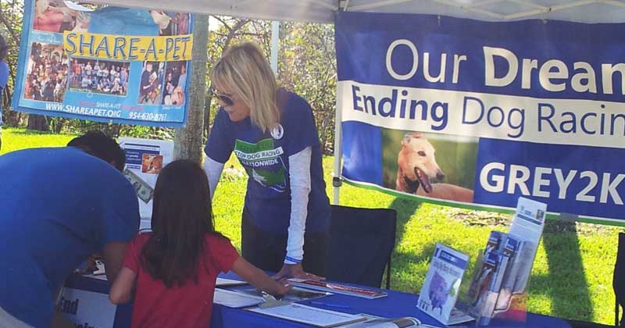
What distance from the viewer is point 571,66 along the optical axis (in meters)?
3.83

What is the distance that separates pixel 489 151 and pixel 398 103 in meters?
0.54

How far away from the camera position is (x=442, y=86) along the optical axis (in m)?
4.06

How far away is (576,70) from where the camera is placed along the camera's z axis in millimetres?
3818

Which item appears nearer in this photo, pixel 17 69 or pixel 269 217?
pixel 269 217

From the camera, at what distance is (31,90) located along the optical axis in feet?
16.2

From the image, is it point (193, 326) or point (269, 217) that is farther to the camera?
point (269, 217)

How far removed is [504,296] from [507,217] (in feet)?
14.3

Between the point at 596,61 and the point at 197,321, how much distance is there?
8.13 ft

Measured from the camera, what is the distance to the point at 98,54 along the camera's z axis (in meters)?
4.69

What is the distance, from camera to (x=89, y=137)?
2318 millimetres

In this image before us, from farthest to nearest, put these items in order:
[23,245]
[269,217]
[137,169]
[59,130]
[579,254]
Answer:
[59,130] → [579,254] → [137,169] → [269,217] → [23,245]

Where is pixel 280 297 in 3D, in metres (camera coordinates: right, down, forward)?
(-0.10, 0.41, 2.41)

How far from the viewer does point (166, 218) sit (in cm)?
220

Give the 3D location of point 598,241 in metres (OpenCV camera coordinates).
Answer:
(2.25, 0.61, 6.11)

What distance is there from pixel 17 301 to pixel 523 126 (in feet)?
8.91

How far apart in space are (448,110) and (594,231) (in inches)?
113

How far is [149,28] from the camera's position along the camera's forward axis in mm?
4496

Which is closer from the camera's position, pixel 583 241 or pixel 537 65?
pixel 537 65

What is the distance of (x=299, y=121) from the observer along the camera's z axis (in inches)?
105

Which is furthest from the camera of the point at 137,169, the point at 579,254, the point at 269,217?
the point at 579,254

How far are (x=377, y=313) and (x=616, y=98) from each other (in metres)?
2.07

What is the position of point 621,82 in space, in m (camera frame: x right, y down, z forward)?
(1.48, -0.39, 3.74)
